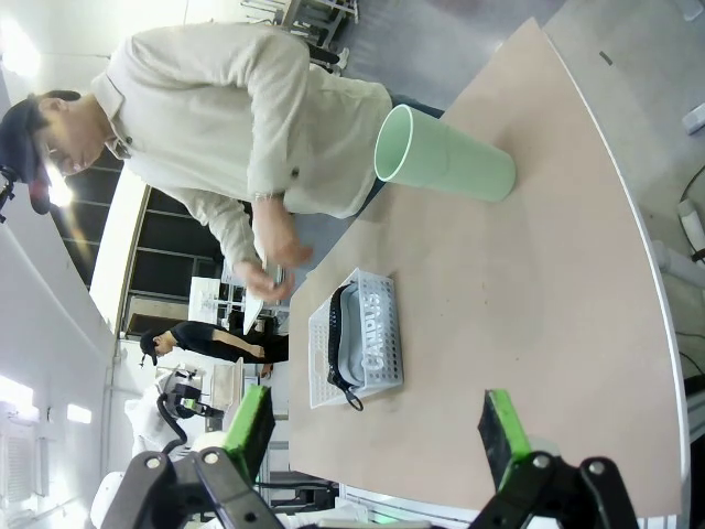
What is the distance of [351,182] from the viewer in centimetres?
78.7

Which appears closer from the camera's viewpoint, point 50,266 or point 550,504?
point 550,504

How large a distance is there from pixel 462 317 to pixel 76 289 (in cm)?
478.4

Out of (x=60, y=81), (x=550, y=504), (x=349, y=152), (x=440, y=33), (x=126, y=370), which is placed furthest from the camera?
(x=126, y=370)

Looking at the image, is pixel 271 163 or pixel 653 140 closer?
pixel 271 163

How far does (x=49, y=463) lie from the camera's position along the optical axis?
3.095m

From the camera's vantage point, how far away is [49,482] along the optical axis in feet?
9.878

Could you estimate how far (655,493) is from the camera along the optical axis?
21.2 centimetres

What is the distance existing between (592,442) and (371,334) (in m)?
0.371

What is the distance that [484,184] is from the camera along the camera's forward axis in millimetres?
402

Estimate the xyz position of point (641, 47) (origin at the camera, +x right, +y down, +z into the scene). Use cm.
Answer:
(87.4, -67.9, 80.6)

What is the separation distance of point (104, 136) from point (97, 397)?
197.66 inches

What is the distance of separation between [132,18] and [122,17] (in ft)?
0.352

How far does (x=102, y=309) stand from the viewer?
4.405 m

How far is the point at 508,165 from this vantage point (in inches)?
16.10

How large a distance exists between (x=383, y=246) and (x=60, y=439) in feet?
15.087

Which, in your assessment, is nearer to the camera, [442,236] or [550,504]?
[550,504]

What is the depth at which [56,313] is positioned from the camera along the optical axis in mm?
3543

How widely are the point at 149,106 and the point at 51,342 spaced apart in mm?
4070

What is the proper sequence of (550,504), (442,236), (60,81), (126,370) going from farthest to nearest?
1. (126,370)
2. (60,81)
3. (442,236)
4. (550,504)

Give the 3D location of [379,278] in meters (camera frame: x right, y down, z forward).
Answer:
(0.054, 0.001, 0.652)

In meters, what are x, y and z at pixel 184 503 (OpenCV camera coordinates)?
(-0.043, 0.060, 0.089)

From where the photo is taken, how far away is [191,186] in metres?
0.813
